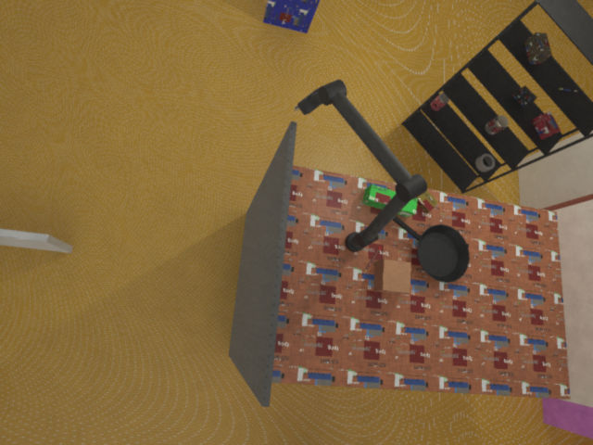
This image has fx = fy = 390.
Query: What's farther from the viewpoint: pixel x=26, y=54 or the pan near x=440, y=251?
Result: pixel x=26, y=54
Query: How much is the distance from the pan near x=440, y=251 to the box near x=383, y=197?
Result: 0.35 metres
Query: Along the viewing direction, how far away is the box near x=383, y=197?
Result: 1.57 metres
Query: What's the depth of pixel x=205, y=125 in this frame?
Result: 2.48 metres
Query: I'm checking: pixel x=59, y=142 further than 1 metre from the camera?
Result: yep
Query: Guess how far pixel x=373, y=174 is from the lens.
Result: 2.70 metres
Query: Which one is more distant from the lens: pixel x=402, y=286 or pixel x=275, y=442?
Result: pixel x=275, y=442
